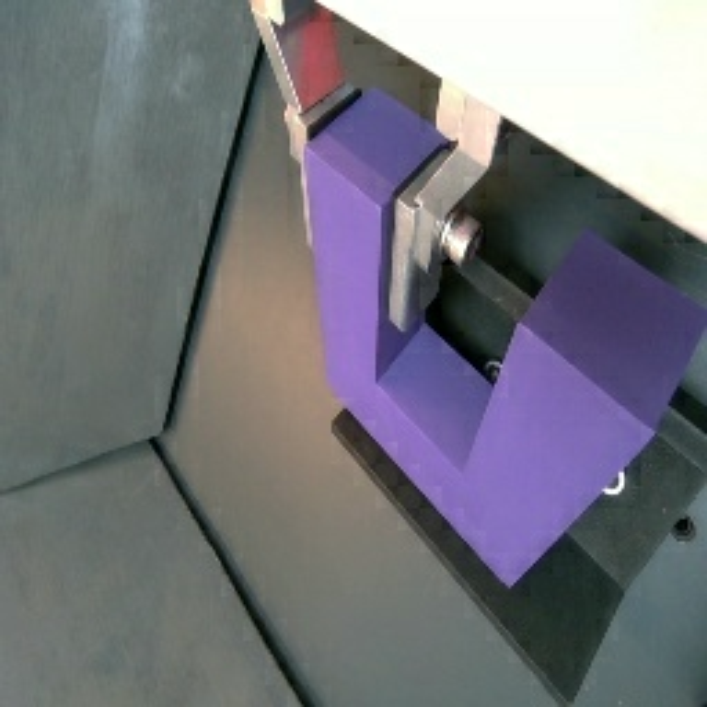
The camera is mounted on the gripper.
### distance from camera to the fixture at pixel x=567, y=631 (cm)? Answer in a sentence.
The distance between the camera and the fixture at pixel x=567, y=631 comes out to 15.5 centimeters.

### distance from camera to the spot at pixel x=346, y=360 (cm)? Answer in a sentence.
The distance between the camera and the spot at pixel x=346, y=360 comes out to 17.4 centimeters.

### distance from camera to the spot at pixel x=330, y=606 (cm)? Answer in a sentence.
The distance between the camera and the spot at pixel x=330, y=606 comes out to 25.7 centimeters.

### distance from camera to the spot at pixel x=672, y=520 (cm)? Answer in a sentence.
The distance between the camera and the spot at pixel x=672, y=520 comes out to 15.0 centimeters.

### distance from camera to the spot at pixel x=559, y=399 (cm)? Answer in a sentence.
The distance between the camera and the spot at pixel x=559, y=399 comes out to 9.7 centimeters.

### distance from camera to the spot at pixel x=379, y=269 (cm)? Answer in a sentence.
The distance between the camera and the spot at pixel x=379, y=269 comes out to 12.6 centimeters.

